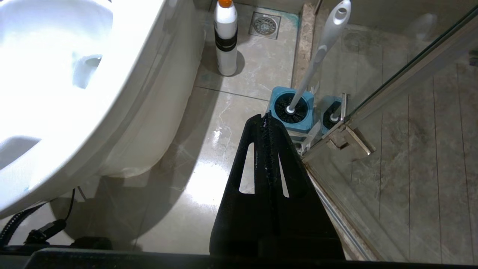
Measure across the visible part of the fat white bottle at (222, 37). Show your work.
Actual size ~ 5.2 cm
Edge pixels: (215, 37), (236, 37)
Apparent size = 236 - 215 = 21 px
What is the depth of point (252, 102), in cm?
71.7
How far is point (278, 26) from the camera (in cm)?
79.6
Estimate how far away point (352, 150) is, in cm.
38.4
